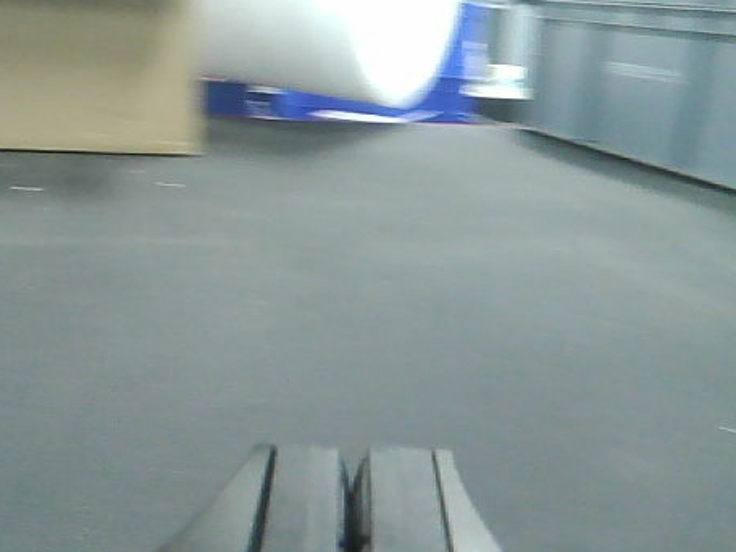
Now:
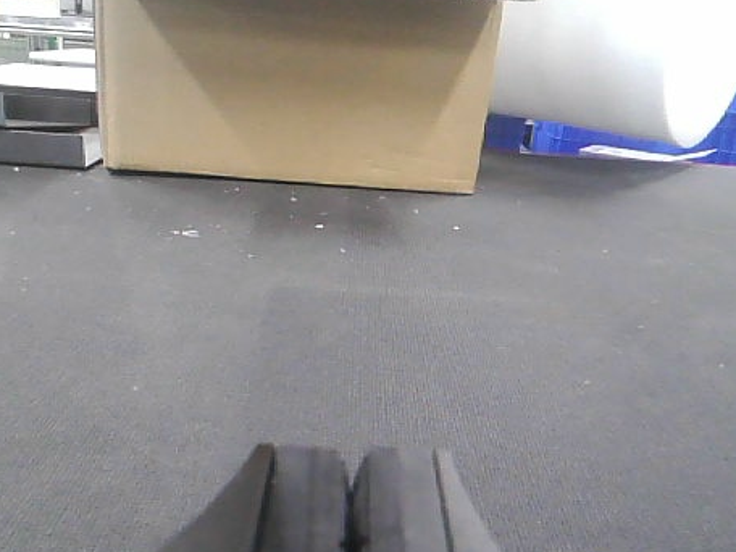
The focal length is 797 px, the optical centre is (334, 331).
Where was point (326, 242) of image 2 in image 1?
[37, 203]
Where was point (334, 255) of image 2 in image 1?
[43, 215]
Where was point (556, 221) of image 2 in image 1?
[270, 176]
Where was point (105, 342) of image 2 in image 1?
out of view
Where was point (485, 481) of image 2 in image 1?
[146, 387]
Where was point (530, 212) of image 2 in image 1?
[249, 169]
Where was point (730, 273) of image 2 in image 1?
[410, 211]
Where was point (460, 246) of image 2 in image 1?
[174, 200]
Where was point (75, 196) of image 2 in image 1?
out of view
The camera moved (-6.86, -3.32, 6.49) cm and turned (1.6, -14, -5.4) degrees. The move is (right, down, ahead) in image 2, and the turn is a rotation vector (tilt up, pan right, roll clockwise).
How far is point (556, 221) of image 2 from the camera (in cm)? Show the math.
In image 1: (270, 176)
Lens distortion: small
Corrected for the turn = (270, 176) rotated by (-1.6, 14, 5.4) degrees = (480, 201)
Parallax in x = 480 - 556 = -76 px
Pixels from centre = 480 - 334 = 146 px
Depth = (focal length × move right - pixels from centre × move ahead) / parallax = (797 × (-6.86) - 146 × 6.49) / (-76) = (-5467.42 - 947.54) / (-76) = -6414.96 / (-76) = 84.4 cm
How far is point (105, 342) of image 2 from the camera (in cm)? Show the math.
In image 1: out of view, so can't triangulate
Depth ≈ 48.8 cm
